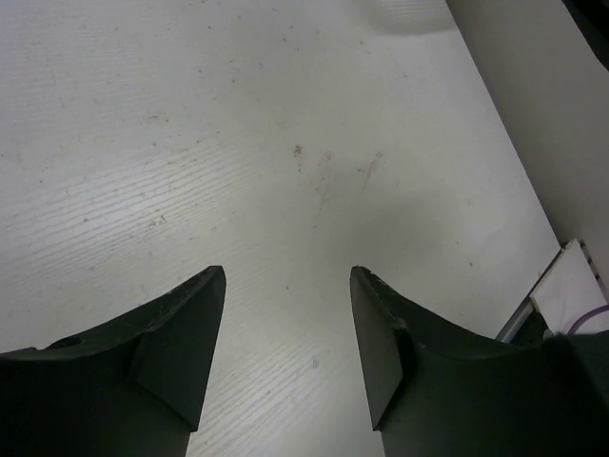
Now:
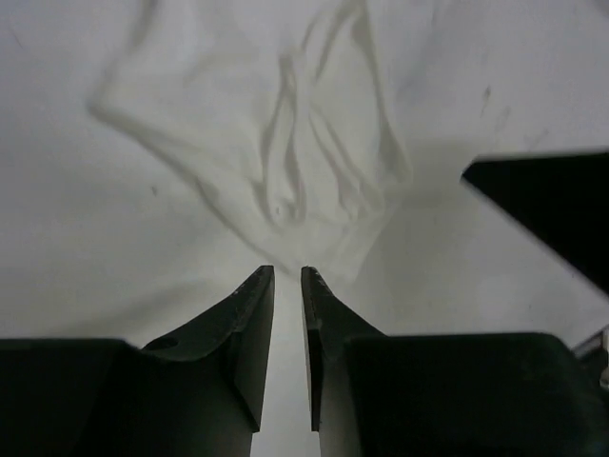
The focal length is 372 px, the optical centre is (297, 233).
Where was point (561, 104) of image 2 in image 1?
[384, 113]
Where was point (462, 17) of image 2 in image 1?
[238, 89]
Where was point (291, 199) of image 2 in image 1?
hidden
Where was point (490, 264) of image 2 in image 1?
hidden
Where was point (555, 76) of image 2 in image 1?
[365, 93]
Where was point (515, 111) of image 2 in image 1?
[334, 142]
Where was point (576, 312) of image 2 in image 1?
[489, 285]
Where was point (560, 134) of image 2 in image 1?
[395, 139]
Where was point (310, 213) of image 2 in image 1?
hidden
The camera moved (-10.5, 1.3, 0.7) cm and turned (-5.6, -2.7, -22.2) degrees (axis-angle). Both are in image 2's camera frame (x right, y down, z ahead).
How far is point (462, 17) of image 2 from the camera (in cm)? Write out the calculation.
Same point in image 1: (238, 89)
Lens distortion: small
Corrected for the turn = (238, 89) rotated by (5.6, 2.7, 22.2) degrees = (321, 38)
Shift in x = 321 - 462 = -141 px
Pixels from centre = 321 - 297 = 24 px
Depth = (focal length * move right - pixels from centre * move ahead) / shift = (372 * (-10.5) - 24 * 0.7) / (-141) = (-3906 - 16.8) / (-141) = -3922.8 / (-141) = 27.8 cm
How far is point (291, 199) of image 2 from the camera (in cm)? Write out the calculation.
Same point in image 1: hidden, so can't triangulate
Depth ~ 20.8 cm
